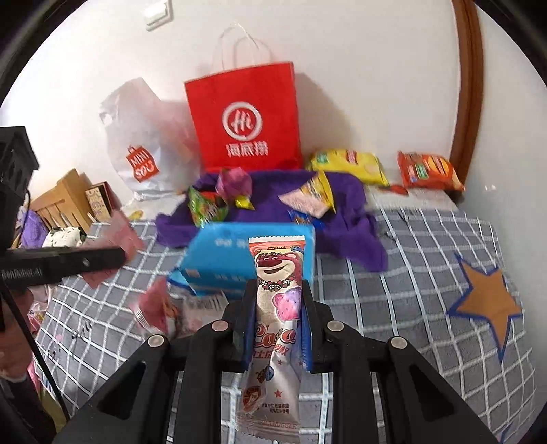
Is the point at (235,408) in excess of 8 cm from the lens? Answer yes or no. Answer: yes
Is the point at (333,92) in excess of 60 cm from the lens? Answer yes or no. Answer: no
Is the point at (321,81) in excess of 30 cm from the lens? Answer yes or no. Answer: yes
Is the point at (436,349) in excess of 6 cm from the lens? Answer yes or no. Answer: yes
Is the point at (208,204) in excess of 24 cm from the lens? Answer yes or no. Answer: yes
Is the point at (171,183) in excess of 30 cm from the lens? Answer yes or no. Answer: yes
